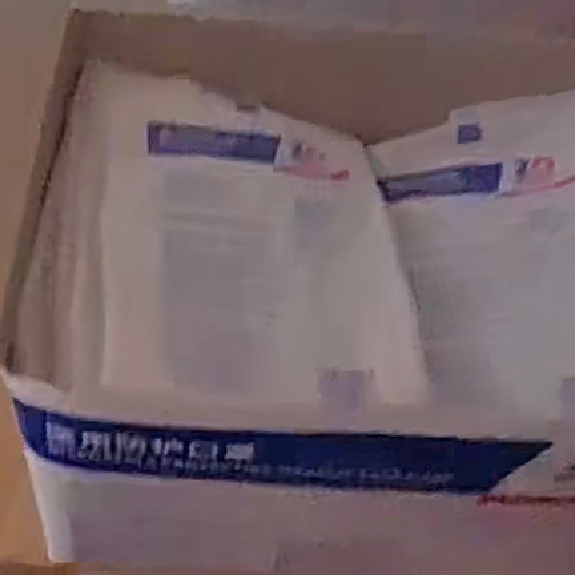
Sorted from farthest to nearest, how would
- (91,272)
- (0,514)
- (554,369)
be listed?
(0,514) → (554,369) → (91,272)

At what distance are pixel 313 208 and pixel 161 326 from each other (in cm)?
10.5

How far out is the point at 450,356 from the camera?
0.389 metres

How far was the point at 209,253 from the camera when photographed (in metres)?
0.383

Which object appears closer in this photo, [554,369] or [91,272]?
[91,272]

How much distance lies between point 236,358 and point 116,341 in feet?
0.157

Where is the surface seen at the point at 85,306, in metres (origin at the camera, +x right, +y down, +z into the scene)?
(-0.077, 0.007, 0.353)

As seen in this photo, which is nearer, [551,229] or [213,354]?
[213,354]

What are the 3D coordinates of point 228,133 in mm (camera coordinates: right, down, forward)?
(-27, -70, 427)

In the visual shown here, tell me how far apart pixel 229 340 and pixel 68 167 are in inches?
4.51

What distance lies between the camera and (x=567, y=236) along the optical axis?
434 mm

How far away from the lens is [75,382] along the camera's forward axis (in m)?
0.328

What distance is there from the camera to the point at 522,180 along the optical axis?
45.8 cm

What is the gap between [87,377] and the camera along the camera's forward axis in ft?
1.081

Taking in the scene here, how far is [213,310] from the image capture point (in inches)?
14.45

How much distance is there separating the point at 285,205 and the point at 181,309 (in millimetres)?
82

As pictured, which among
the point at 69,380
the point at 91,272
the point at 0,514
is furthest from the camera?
the point at 0,514

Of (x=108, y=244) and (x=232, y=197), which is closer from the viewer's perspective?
(x=108, y=244)

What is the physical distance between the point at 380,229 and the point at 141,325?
131 millimetres

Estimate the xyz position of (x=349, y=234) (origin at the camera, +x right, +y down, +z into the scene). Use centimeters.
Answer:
(2.7, -2.3, 41.7)

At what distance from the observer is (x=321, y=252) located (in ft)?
1.341

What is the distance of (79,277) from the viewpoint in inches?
14.28

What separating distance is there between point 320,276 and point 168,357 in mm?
89
